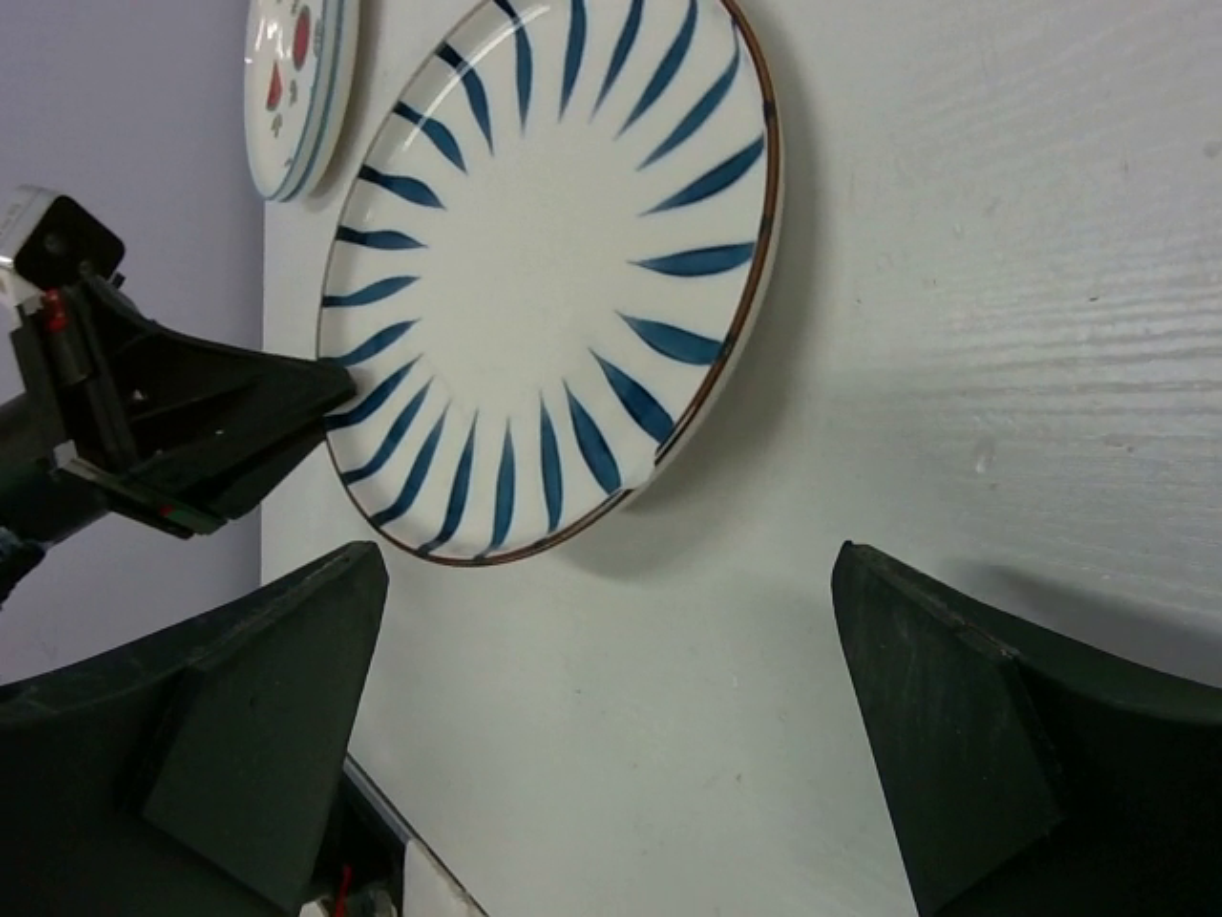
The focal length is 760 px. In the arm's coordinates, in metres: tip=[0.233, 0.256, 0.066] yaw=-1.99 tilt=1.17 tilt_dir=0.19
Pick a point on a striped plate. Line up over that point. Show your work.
Striped plate: pixel (556, 268)
Spot straight below the gripper: (806, 539)
Gap right in the image ~ -0.096 m
Gap up in the image ~ 0.084 m
Image right, in the arm's axes = (cos(yaw), sin(yaw)) = (cos(-1.99), sin(-1.99)) = (-0.407, -0.913)
Image up, in the arm's axes = (-sin(yaw), cos(yaw)) = (0.913, -0.407)
Move = gap right * image right + gap up * image up = -0.096 * (-0.407, -0.913) + 0.084 * (0.913, -0.407) = (0.116, 0.053) m
New position = tip + move = (0.233, 0.256) + (0.116, 0.053) = (0.349, 0.309) m
Length of the move = sqrt(0.116**2 + 0.053**2) = 0.128 m
Lined up to begin with (within 0.02 m)? 0.128 >= 0.02, so no
